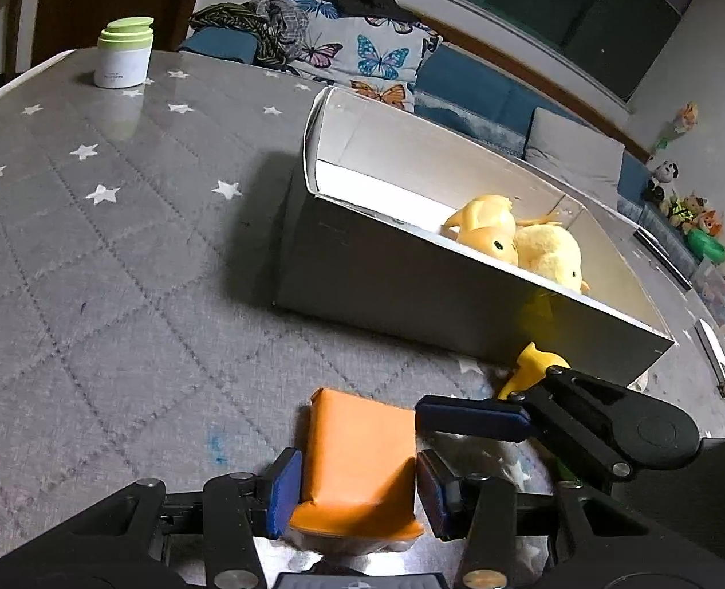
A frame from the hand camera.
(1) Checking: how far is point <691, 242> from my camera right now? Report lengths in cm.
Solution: 181.2 centimeters
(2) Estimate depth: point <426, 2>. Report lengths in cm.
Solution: 196.4 centimeters
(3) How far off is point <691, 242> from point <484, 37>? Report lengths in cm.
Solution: 163.4 centimeters
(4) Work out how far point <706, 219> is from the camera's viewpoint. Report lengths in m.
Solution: 1.827 meters
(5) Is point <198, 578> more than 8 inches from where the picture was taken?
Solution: no
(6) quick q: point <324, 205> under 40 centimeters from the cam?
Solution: yes
